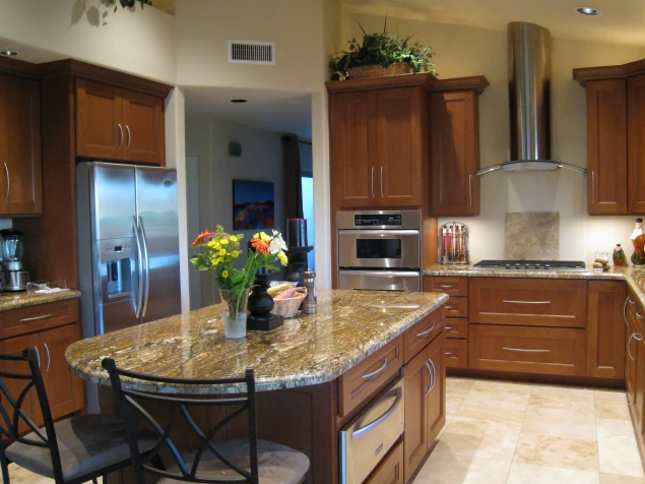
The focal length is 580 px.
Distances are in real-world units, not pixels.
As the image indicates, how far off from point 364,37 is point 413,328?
306cm

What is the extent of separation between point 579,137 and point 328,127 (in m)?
2.11

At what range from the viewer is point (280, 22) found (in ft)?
15.3

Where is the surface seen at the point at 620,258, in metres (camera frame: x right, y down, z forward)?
(2.37, 0.13, 4.69)

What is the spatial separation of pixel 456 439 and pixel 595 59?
132 inches

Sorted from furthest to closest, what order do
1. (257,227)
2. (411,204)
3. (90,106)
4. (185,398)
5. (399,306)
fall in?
(257,227) → (411,204) → (90,106) → (399,306) → (185,398)

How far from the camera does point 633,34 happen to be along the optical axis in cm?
436

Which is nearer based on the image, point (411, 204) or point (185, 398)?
point (185, 398)

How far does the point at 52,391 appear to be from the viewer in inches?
144

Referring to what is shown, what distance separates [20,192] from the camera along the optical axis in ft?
12.4

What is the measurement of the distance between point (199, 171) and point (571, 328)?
390 centimetres

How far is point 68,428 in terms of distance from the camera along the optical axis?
207 centimetres

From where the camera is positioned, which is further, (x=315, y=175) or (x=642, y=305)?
(x=315, y=175)

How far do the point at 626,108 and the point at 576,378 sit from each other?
6.94 ft

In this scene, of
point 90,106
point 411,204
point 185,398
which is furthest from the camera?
point 411,204

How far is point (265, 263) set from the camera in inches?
91.7

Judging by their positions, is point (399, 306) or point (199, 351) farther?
point (399, 306)

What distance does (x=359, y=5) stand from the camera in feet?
17.0

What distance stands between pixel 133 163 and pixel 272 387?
119 inches

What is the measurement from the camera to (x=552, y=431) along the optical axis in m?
3.62

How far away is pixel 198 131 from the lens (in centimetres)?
612

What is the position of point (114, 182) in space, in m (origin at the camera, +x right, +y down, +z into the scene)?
(-1.39, -0.40, 3.89)

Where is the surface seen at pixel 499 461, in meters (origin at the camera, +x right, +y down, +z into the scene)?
(0.97, 1.20, 3.23)
